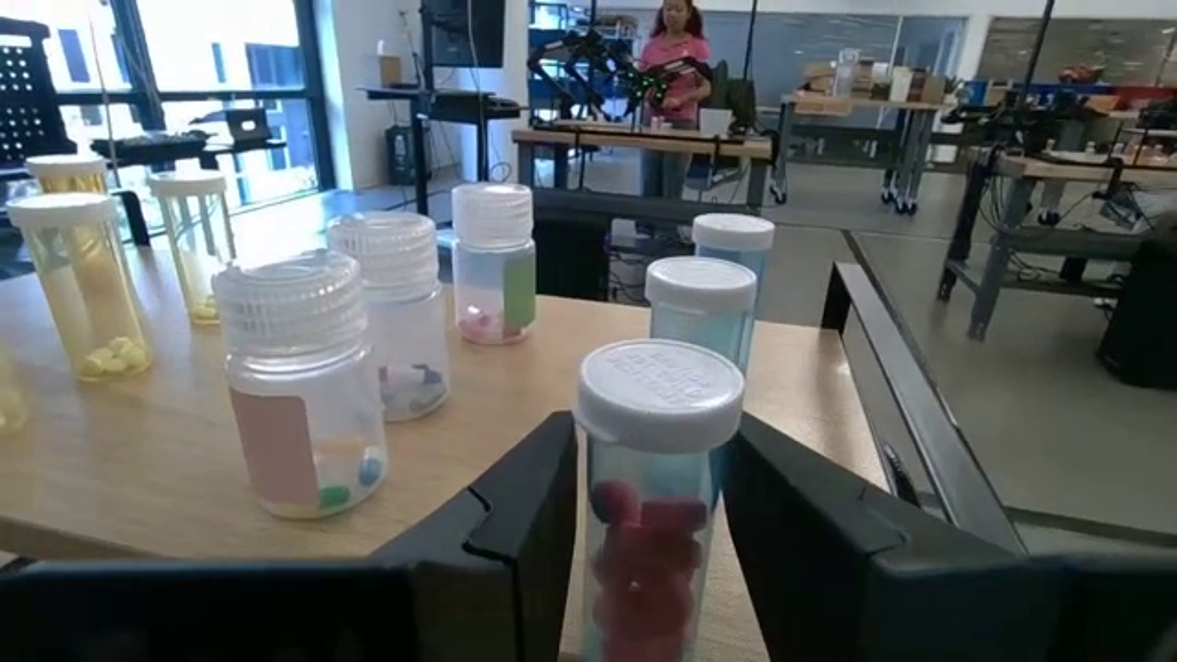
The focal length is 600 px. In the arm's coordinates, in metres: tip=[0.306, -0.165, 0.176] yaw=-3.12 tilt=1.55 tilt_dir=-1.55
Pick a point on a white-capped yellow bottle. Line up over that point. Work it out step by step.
White-capped yellow bottle: at (67, 221)
Where the gripper would land: (649, 620)
Offset right in the image ≈ -0.177 m
Offset up in the image ≈ 0.090 m
Image right, in the arm's axes = (cos(yaw), sin(yaw)) = (cos(-3.12), sin(-3.12)) = (-1.000, -0.022)
Image up, in the arm's axes = (-sin(yaw), cos(yaw)) = (0.022, -1.000)
Move = offset right * image right + offset up * image up = -0.177 * (-1.000, -0.022) + 0.090 * (0.022, -1.000) = (0.179, -0.086) m
New position = tip + move = (0.306, -0.165) + (0.179, -0.086) = (0.485, -0.251) m
Distance to move = sqrt(0.179^2 + (-0.086)^2) = 0.199 m
Already lined up (within 0.02 m)? 0.199 >= 0.02, so no
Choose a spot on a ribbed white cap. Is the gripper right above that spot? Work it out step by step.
Ribbed white cap: at (387, 238)
Where the gripper would land: (649, 620)
Offset right in the image ≈ -0.073 m
Offset up in the image ≈ 0.079 m
Image right, in the arm's axes = (cos(yaw), sin(yaw)) = (cos(-3.12), sin(-3.12)) = (-1.000, -0.022)
Image up, in the arm's axes = (-sin(yaw), cos(yaw)) = (0.022, -1.000)
Move = offset right * image right + offset up * image up = -0.073 * (-1.000, -0.022) + 0.079 * (0.022, -1.000) = (0.075, -0.077) m
New position = tip + move = (0.306, -0.165) + (0.075, -0.077) = (0.381, -0.242) m
Distance to move = sqrt(0.075^2 + (-0.077)^2) = 0.107 m
Lined up (within 0.02 m)? 0.107 >= 0.02, so no
